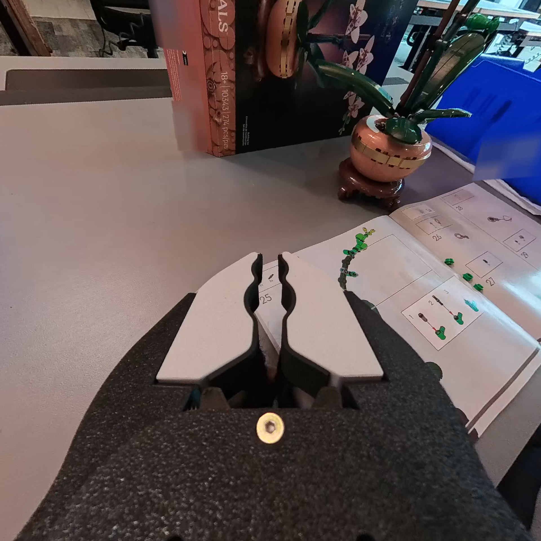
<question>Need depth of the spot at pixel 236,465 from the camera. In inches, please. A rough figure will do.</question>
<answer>2 inches.</answer>
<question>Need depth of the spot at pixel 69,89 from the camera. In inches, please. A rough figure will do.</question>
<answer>13 inches.</answer>
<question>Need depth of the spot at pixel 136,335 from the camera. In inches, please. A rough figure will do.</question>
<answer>6 inches.</answer>
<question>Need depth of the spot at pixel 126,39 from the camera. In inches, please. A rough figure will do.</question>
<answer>56 inches.</answer>
